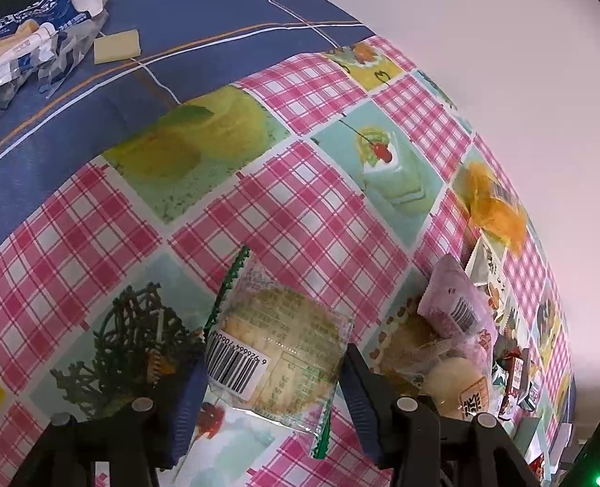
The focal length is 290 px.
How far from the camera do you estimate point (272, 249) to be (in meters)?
0.167

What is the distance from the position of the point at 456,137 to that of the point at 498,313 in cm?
22.4

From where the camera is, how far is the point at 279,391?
0.096 meters

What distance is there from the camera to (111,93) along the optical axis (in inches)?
6.04

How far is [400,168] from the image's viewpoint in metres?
0.247

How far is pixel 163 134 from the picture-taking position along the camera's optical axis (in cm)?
16.0

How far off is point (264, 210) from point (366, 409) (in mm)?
128

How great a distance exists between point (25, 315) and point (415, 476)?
0.176 m

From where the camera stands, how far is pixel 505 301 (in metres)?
0.246

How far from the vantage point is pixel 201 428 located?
118mm

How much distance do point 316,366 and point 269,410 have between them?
0.083 ft

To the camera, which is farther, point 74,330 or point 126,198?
point 126,198

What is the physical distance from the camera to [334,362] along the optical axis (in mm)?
103

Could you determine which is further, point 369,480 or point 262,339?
point 369,480

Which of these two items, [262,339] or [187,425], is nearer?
[187,425]

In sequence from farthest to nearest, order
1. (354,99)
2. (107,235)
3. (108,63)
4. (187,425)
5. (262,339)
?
(354,99) > (108,63) > (107,235) > (262,339) > (187,425)

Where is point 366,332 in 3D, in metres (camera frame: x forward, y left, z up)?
(0.178, -0.044, -0.057)

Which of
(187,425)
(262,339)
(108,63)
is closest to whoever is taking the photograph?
(187,425)

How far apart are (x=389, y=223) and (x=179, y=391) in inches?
7.49

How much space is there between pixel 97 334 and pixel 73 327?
14mm

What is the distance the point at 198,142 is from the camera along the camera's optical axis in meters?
0.169

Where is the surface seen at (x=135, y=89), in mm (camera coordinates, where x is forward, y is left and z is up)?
(162, 115, 118)

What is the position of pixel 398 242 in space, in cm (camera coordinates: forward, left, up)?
(21.6, -7.7, 0.2)
